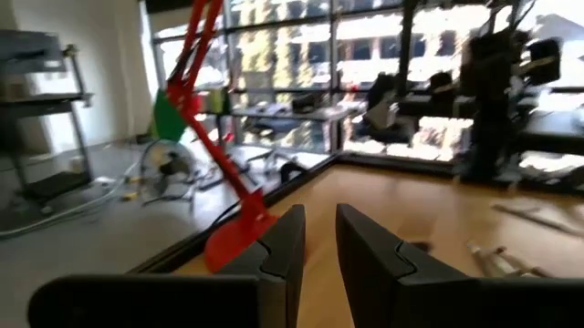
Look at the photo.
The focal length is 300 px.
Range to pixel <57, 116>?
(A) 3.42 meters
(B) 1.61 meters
A
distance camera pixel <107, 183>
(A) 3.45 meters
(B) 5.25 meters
A
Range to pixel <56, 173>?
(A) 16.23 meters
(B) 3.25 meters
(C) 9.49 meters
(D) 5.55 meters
B
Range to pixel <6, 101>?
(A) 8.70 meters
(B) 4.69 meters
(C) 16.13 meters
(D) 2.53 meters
D
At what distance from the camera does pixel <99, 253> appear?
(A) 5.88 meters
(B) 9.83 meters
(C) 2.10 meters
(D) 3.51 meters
C
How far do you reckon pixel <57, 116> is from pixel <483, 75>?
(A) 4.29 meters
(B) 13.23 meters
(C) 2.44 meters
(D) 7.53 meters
A
